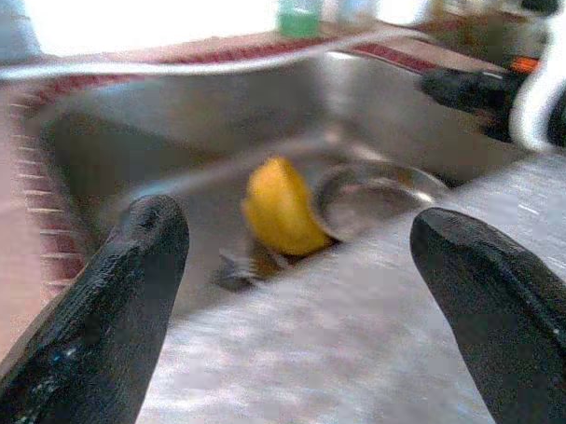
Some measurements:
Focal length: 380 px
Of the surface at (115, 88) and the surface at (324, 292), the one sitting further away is the surface at (115, 88).
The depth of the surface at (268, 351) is 4.7 inches.
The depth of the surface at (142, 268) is 2.8 inches.
